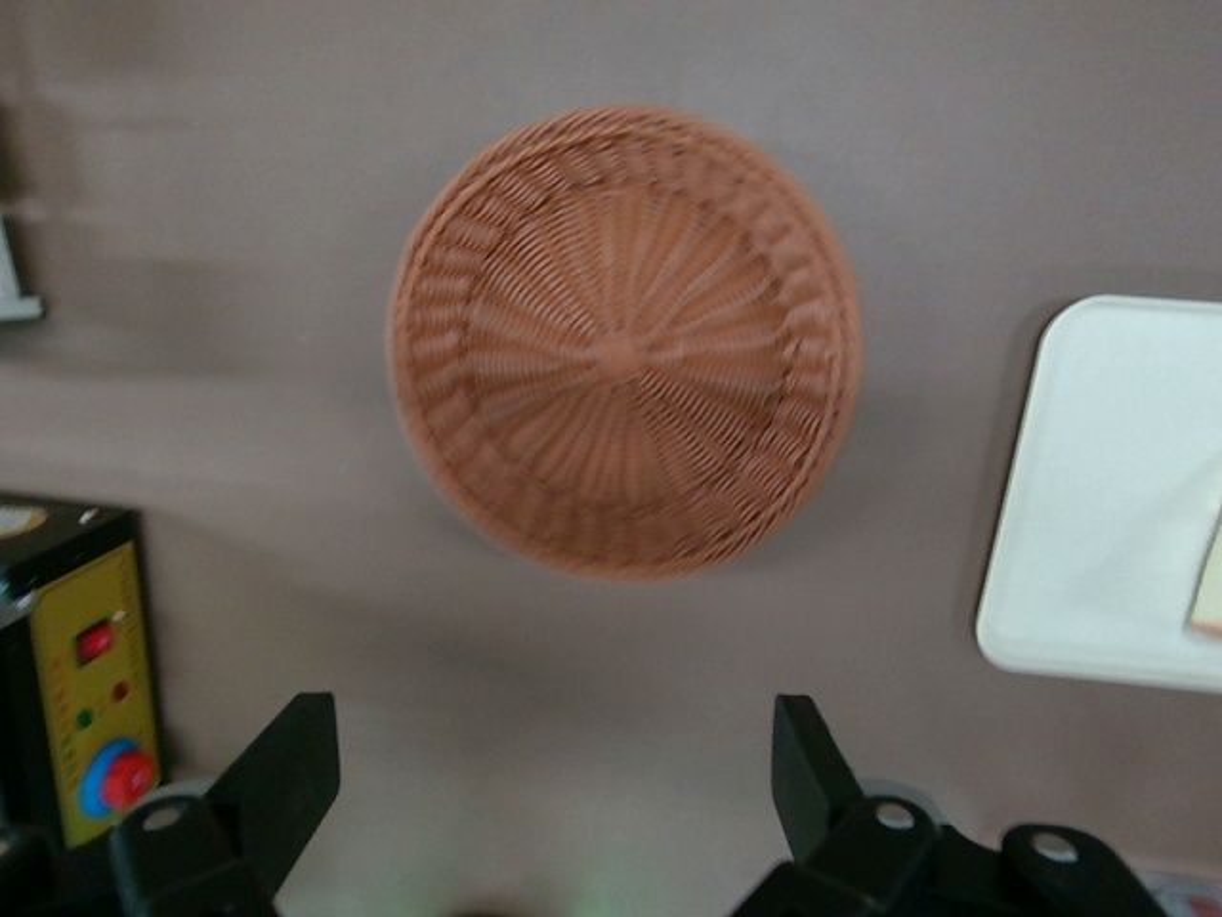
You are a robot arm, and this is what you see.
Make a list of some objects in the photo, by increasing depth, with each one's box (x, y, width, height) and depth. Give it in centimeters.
1. round wicker basket: [390, 107, 471, 472], 49.5 cm
2. white plastic tray: [978, 296, 244, 396], 50.5 cm
3. yellow black control box: [0, 493, 162, 355], 53.6 cm

